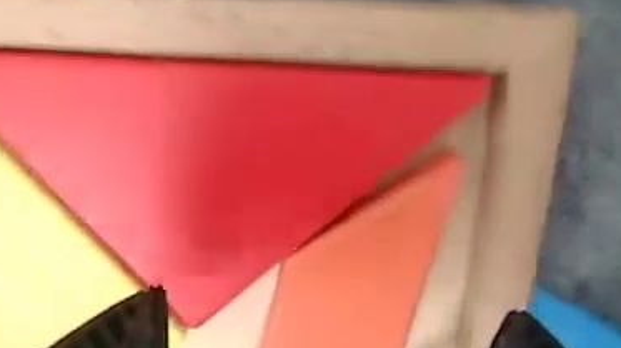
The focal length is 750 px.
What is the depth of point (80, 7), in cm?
12.7
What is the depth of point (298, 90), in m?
0.129
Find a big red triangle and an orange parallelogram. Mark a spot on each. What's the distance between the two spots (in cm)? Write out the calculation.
Big red triangle: at (202, 154), depth: about 13.4 cm
Orange parallelogram: at (342, 315), depth: about 14.1 cm
Offset in the image plane: about 4.0 cm
Depth offset = 14.1 - 13.4 = 0.7 cm
Total distance = sqrt(offset in the image plane^2 + depth offset^2) = sqrt(4.0^2 + 0.7^2) = 4.1 cm
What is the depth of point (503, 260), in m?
0.137
